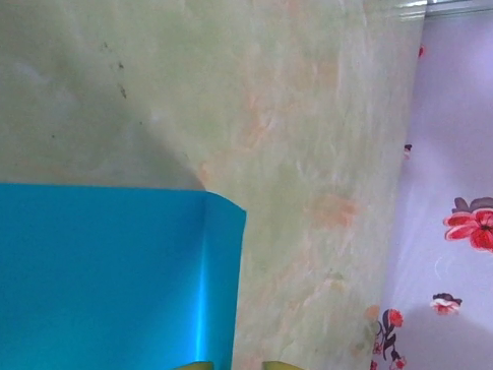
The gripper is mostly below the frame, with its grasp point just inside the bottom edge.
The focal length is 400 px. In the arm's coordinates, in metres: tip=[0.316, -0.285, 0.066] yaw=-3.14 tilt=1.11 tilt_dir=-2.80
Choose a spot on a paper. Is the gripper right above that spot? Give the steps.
Paper: pixel (80, 303)
Spot straight below the gripper: (88, 313)
Gap right in the picture ~ -0.002 m
Gap up in the picture ~ 0.004 m
Picture right, in the arm's axes = (cos(yaw), sin(yaw)) = (cos(-3.14), sin(-3.14)) = (-1.000, -0.002)
Picture up, in the arm's axes = (-sin(yaw), cos(yaw)) = (0.002, -1.000)
Move = gap right * picture right + gap up * picture up = -0.002 * (-1.000, -0.002) + 0.004 * (0.002, -1.000) = (0.002, -0.004) m
Target = tip + move = (0.316, -0.285) + (0.002, -0.004) = (0.318, -0.289) m
Distance to move = sqrt(0.002**2 + (-0.004)**2) = 0.004 m
Lined up (within 0.02 m)? 0.004 < 0.02, so yes
